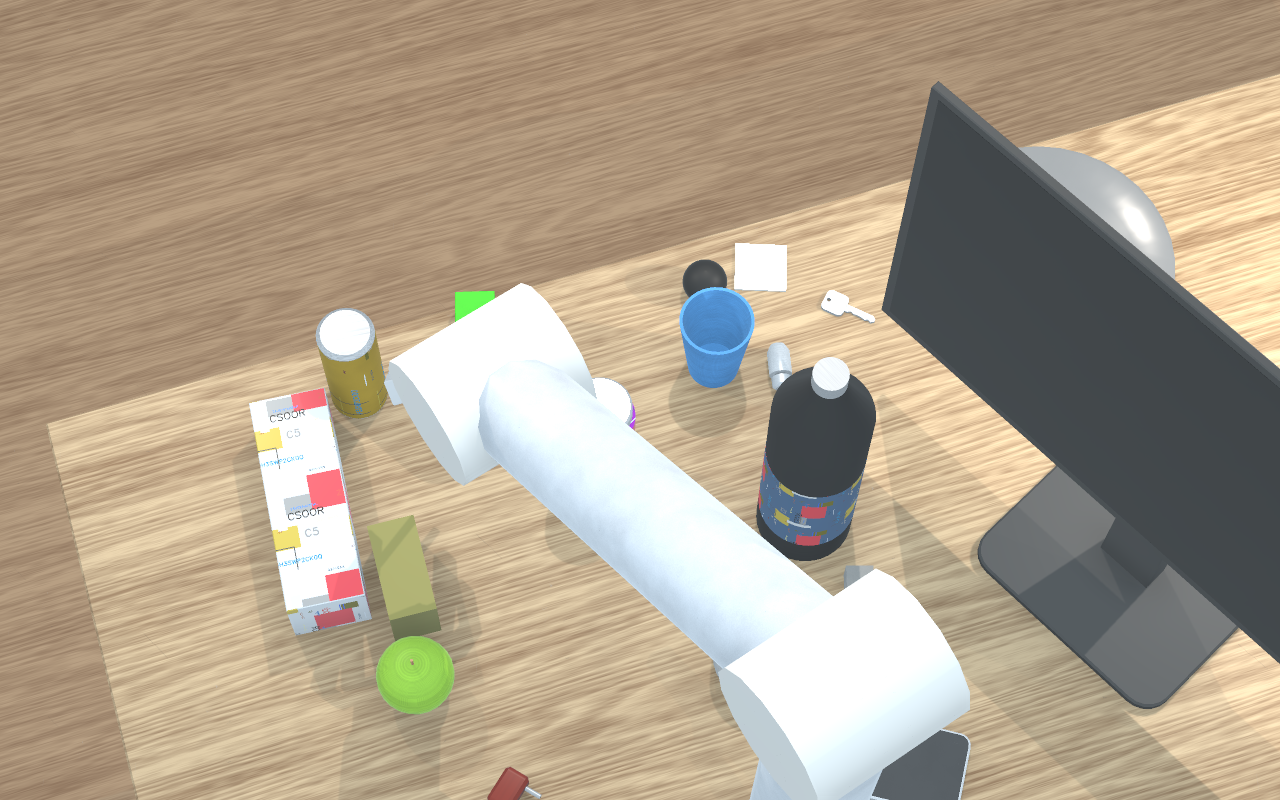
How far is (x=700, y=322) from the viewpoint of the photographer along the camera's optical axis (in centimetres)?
220.9

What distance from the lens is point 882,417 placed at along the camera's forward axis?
2220mm

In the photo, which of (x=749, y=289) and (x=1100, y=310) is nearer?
(x=1100, y=310)

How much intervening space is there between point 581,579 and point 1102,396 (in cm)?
51.3

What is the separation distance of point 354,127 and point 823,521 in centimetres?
125.2

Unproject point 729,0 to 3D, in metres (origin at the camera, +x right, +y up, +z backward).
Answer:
(0.121, 0.541, -3.190)

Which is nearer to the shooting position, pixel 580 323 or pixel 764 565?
pixel 764 565

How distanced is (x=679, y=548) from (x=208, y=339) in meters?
1.558

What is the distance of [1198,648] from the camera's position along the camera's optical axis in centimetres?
211.8

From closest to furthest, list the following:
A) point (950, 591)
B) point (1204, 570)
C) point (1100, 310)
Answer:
point (1100, 310), point (1204, 570), point (950, 591)

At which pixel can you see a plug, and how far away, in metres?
(779, 363), 2.219 metres

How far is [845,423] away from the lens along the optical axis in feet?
6.327

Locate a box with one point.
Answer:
[309, 512]

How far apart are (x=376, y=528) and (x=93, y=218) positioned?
1.105 m

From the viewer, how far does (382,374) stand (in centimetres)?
217.6

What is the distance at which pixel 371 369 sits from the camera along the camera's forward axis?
2.135 metres

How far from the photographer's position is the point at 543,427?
1.648 metres

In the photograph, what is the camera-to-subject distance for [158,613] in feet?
7.002

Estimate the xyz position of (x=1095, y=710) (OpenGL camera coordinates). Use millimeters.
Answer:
(406, -277, -2103)
